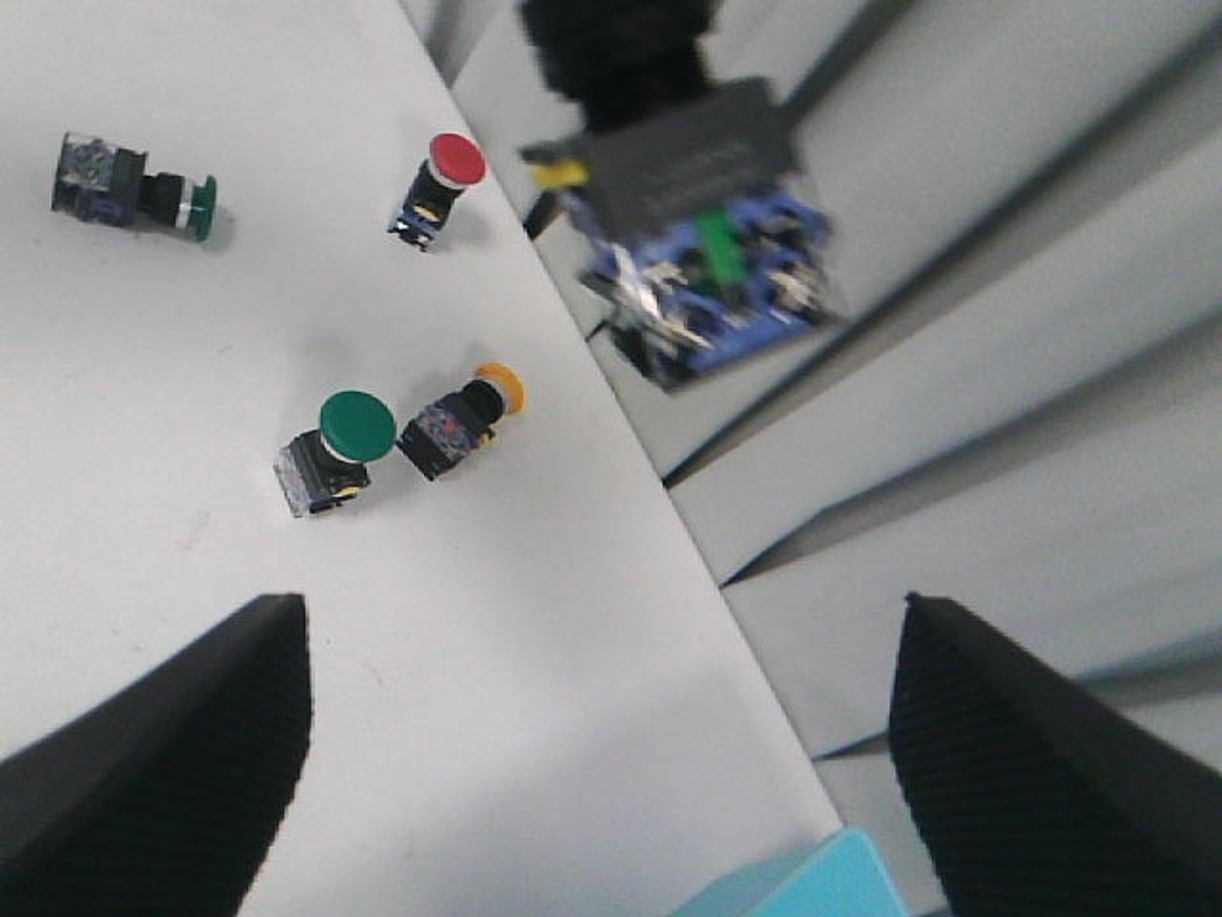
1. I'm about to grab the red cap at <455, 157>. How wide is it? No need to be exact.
4 cm
